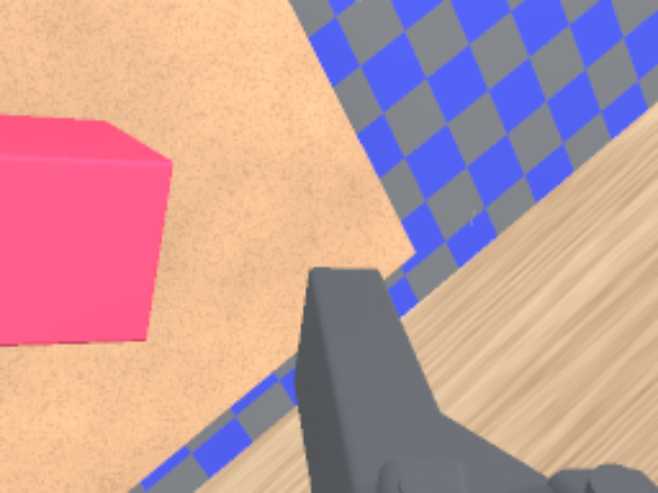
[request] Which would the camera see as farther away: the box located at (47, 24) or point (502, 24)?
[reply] Point (502, 24)
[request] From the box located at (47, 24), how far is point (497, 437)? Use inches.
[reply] 11 in
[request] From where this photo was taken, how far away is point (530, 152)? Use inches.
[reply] 16 in
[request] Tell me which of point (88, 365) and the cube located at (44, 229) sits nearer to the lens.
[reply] The cube located at (44, 229)
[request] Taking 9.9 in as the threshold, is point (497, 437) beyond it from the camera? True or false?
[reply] True
